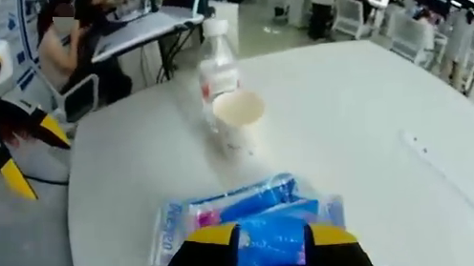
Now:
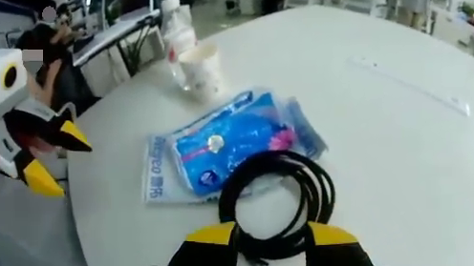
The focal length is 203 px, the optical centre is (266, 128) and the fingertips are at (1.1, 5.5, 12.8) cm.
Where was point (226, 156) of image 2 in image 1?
[248, 255]
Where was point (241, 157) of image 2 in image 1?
[264, 262]
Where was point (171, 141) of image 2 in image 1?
[188, 213]
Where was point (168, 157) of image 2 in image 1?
[182, 233]
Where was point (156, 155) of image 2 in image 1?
[168, 229]
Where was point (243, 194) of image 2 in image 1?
out of view
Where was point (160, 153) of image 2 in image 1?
[173, 226]
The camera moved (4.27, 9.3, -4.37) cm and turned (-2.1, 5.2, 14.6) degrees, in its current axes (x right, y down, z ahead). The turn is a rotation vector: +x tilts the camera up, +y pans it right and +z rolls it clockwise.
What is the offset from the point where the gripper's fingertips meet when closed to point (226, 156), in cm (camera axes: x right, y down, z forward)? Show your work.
In image 1: (248, 255)
Lens distortion: too large to triangulate
Depth by eye ≈ 21.7 cm
Right of the camera ≈ -4.5 cm
Down from the camera ≈ 3.1 cm
From the fingertips = (right, down, depth) − fingertips = (-4.5, 3.1, 21.7) − (1.1, 5.5, 12.8) = (-5.6, -2.4, 8.9) cm
Between the fingers? no
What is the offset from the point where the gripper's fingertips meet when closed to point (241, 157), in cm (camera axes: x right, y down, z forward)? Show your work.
In image 1: (264, 262)
Lens distortion: too large to triangulate
Depth by eye ≈ 22.0 cm
Right of the camera ≈ -2.8 cm
Down from the camera ≈ 3.3 cm
From the fingertips = (right, down, depth) − fingertips = (-2.8, 3.3, 22.0) − (1.1, 5.5, 12.8) = (-3.9, -2.2, 9.2) cm
Between the fingers? no
